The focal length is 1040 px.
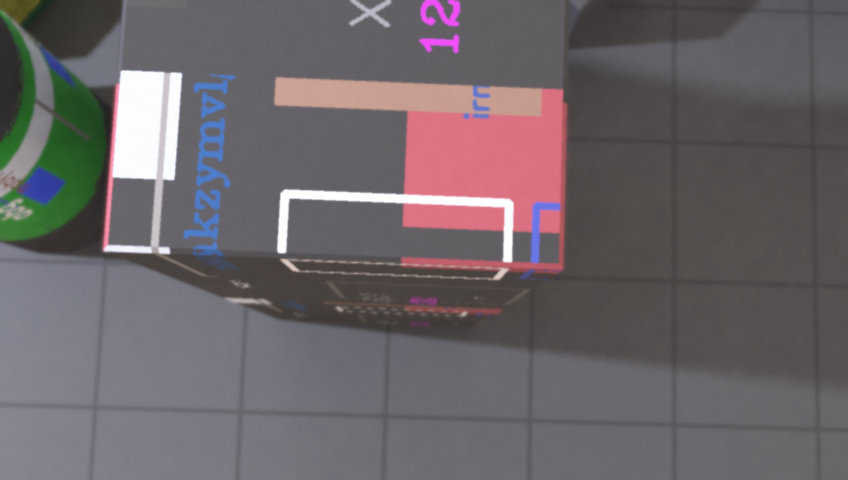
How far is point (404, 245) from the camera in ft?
0.517

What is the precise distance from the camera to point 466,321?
0.326m

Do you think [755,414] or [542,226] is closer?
[542,226]

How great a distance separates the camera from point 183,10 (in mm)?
162

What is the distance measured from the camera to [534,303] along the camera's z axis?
36.9 centimetres

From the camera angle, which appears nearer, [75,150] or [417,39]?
[417,39]

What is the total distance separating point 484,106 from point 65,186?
7.38 inches

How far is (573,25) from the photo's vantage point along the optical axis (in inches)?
13.93

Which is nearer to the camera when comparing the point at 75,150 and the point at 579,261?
the point at 75,150

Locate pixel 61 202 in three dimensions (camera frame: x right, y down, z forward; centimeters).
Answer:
(-10.9, -1.1, 31.4)

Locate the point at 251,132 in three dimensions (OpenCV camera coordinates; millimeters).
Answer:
(-26, -16, 159)

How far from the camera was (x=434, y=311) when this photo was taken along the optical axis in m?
0.280

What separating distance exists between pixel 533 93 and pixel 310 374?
223 mm

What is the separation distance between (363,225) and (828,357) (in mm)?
263

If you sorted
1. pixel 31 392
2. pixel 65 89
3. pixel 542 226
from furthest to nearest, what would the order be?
pixel 31 392
pixel 65 89
pixel 542 226

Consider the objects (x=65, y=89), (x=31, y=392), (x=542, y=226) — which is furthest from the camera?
(x=31, y=392)

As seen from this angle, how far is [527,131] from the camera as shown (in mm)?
160

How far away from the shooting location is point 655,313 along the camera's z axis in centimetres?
36.9

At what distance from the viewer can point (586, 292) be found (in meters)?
0.370

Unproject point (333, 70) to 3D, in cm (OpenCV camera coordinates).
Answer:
(-1.4, -2.6, 16.1)

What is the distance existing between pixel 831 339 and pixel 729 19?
4.78 inches

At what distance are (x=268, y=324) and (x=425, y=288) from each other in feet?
0.568

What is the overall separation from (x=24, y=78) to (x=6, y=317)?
0.133m
